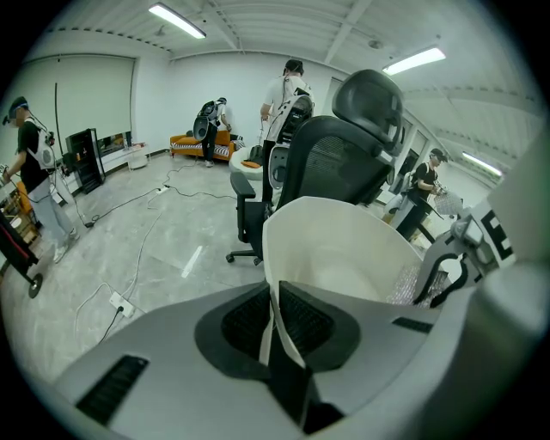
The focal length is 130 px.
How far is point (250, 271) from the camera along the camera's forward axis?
1006 mm

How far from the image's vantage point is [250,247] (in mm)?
1196

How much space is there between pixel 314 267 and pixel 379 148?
34.4 centimetres

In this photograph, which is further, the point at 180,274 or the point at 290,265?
the point at 180,274

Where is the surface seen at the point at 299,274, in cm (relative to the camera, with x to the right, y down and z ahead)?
(3.7, 8.0, 17.6)

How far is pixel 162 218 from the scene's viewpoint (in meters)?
1.162

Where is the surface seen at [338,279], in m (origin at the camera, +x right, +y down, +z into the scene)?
(0.108, 0.103, 0.193)

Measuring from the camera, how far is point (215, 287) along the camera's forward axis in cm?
83.4

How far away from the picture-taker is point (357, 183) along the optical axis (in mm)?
425

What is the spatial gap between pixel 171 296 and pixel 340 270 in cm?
106.3

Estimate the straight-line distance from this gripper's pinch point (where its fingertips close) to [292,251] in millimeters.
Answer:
76

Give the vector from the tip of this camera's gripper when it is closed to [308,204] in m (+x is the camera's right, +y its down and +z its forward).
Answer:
(0.052, -0.079, 0.105)

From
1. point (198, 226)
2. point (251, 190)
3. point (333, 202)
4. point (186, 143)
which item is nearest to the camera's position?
point (333, 202)

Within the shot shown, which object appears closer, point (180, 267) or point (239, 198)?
point (239, 198)

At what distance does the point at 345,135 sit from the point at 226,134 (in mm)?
3119

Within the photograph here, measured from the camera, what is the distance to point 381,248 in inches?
7.87

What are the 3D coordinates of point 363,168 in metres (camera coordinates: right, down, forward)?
(0.287, -0.163, 0.349)

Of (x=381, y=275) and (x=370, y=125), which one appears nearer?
(x=381, y=275)

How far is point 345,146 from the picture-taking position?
0.259 metres

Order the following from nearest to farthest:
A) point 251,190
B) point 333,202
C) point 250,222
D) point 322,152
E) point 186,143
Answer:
point 333,202
point 322,152
point 251,190
point 250,222
point 186,143

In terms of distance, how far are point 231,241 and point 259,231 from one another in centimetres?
59.1

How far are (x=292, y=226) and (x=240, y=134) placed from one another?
345.3 centimetres

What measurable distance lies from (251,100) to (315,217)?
3502mm

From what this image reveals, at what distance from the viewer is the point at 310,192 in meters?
0.391

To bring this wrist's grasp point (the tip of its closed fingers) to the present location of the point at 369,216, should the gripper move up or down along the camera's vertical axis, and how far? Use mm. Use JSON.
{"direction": "up", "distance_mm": 57}

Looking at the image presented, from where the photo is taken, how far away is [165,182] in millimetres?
1684

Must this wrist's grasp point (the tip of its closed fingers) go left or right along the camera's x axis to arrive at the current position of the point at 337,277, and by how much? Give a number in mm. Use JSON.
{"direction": "right", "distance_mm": 100}
